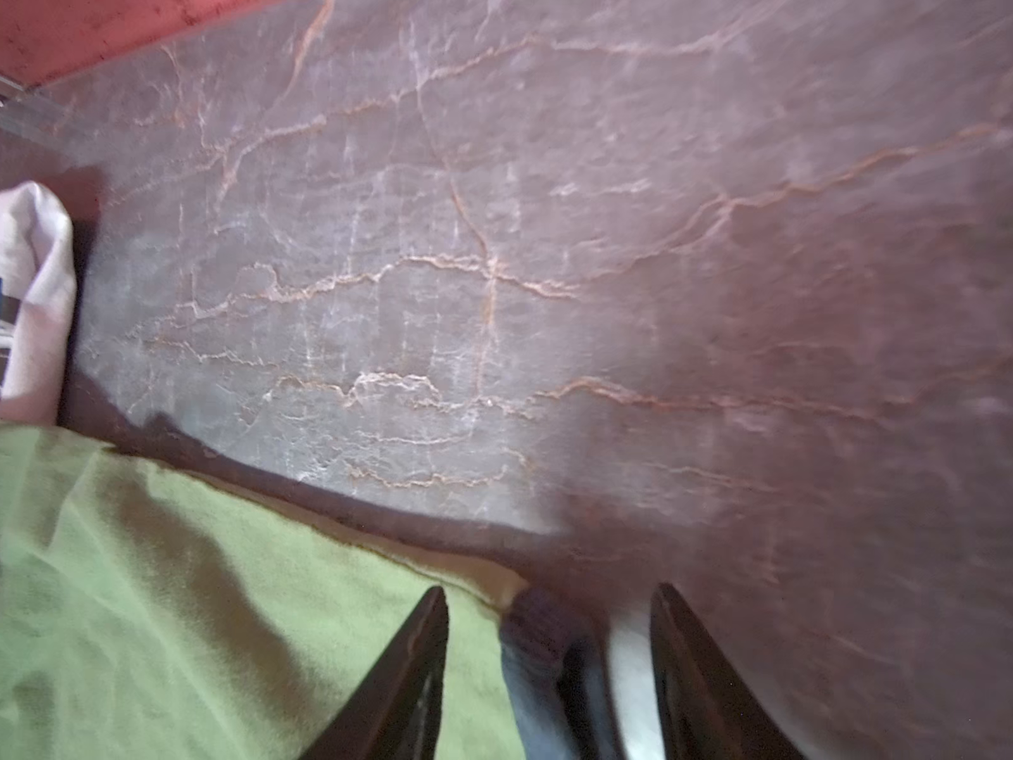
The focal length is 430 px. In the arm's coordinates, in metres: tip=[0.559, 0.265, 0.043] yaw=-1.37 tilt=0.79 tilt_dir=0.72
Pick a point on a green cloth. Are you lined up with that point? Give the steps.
Green cloth: at (168, 619)
Going straight down, the gripper lands at: (574, 588)
Gap right in the picture ~ -0.156 m
Gap up in the picture ~ -0.022 m
Picture right, in the arm's axes = (cos(yaw), sin(yaw)) = (cos(-1.37), sin(-1.37)) = (0.199, -0.980)
Picture up, in the arm's axes = (-sin(yaw), cos(yaw)) = (0.980, 0.199)
Move = gap right * picture right + gap up * picture up = -0.156 * (0.199, -0.980) + (-0.022) * (0.980, 0.199) = (-0.053, 0.149) m
Goal = tip + move = (0.559, 0.265) + (-0.053, 0.149) = (0.506, 0.414) m
Length of the move = sqrt((-0.053)**2 + 0.149**2) = 0.158 m
Lined up (within 0.02 m)? 0.158 >= 0.02, so no
